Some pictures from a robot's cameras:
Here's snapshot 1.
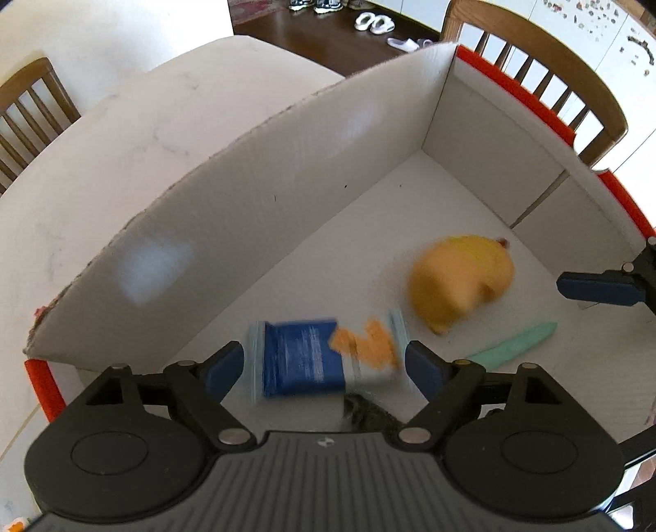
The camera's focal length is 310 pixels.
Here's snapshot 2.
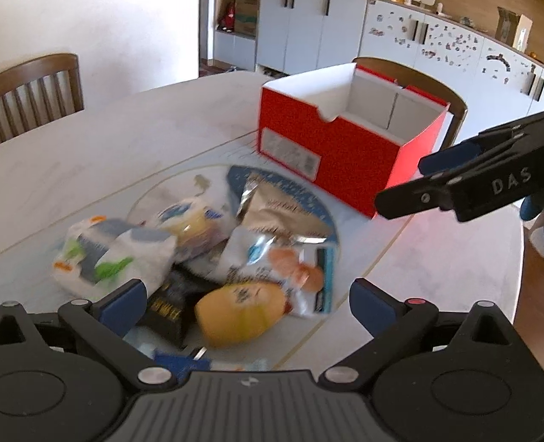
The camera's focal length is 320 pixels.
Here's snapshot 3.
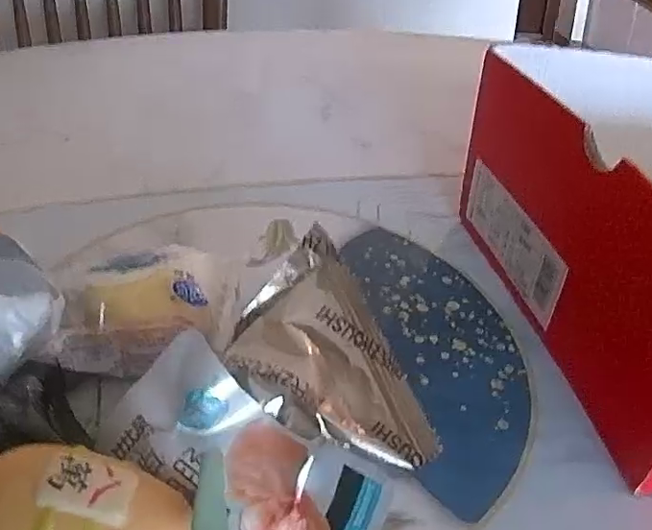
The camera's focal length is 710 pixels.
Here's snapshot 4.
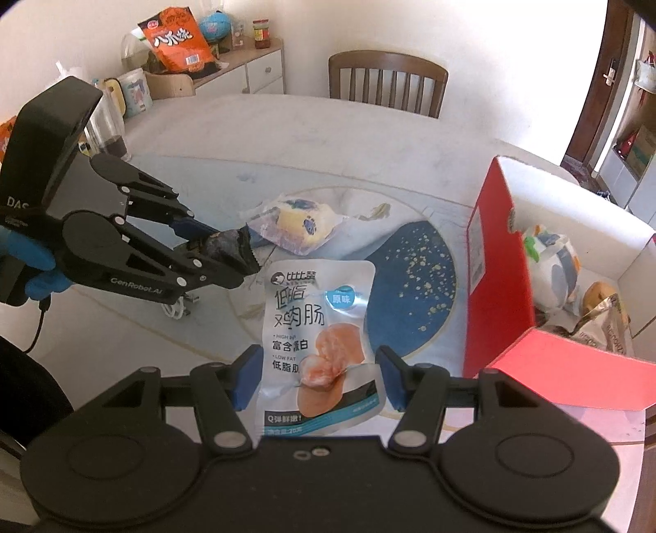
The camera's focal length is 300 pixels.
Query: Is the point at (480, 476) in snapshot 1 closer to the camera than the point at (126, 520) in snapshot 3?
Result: Yes
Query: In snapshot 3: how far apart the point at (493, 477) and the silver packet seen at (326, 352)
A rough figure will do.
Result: 3 inches
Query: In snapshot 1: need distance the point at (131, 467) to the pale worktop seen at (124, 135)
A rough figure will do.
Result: 13 inches
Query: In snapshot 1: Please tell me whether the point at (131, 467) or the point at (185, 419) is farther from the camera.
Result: The point at (185, 419)
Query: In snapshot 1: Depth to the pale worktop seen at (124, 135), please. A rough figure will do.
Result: 10 inches
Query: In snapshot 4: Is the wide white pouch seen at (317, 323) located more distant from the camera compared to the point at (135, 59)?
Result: No
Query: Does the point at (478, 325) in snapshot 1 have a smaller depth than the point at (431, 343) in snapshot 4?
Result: Yes
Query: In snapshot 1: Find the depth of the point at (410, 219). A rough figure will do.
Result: 9 inches
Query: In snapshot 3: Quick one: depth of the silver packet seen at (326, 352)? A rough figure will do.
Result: 9 inches
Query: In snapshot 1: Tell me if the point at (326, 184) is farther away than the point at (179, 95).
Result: No
